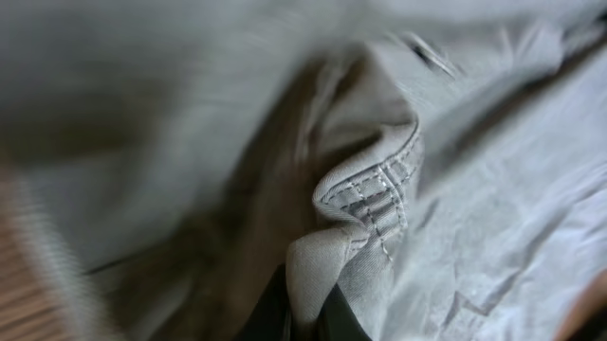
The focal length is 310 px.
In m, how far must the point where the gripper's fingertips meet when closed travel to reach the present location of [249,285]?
0.06

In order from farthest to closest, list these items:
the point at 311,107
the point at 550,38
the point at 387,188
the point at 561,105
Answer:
the point at 561,105 → the point at 550,38 → the point at 387,188 → the point at 311,107

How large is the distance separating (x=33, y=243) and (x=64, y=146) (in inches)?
1.63

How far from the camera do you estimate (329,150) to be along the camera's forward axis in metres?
0.15

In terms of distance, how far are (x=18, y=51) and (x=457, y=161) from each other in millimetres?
225

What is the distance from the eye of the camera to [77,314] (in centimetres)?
13.4

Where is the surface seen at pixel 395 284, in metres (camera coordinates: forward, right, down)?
(0.207, 0.061, 0.076)

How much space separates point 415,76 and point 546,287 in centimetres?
29.3

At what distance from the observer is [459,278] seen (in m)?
0.24

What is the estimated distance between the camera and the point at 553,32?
21.2 centimetres

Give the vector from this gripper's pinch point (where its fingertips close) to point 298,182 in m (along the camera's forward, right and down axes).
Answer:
(0.052, -0.002, -0.029)

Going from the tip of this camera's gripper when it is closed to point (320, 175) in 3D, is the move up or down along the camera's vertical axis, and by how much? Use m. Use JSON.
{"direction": "up", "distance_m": 0.032}

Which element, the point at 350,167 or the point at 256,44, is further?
the point at 350,167

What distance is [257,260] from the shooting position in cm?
14.8

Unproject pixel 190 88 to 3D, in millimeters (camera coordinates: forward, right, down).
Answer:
(126, -47, -34)

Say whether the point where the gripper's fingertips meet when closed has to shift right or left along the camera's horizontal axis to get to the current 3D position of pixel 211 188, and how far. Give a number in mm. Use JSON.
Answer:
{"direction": "left", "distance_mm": 43}

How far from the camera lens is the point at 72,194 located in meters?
0.12

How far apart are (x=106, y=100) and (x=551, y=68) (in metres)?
0.28

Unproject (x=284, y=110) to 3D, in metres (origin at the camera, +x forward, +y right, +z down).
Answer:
(0.146, -0.010, -0.029)

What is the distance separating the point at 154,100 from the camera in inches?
4.79

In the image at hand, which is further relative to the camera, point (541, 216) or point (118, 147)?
point (541, 216)

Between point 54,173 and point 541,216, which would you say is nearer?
point 54,173

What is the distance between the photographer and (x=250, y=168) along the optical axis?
0.15 m

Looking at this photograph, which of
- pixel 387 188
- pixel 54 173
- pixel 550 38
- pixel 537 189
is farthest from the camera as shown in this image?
pixel 537 189

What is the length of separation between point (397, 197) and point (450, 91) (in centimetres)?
7.4

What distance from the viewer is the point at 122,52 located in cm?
11.2

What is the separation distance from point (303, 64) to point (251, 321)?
115 mm
